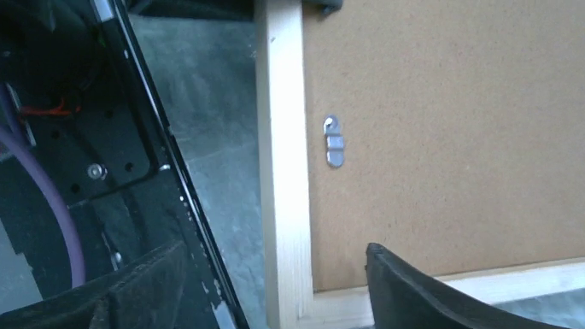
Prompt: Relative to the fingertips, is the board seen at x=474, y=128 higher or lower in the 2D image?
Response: higher

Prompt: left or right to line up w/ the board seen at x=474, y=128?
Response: right

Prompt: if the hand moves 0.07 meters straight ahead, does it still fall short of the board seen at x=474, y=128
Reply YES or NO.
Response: YES

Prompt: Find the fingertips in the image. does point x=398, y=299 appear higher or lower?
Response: lower

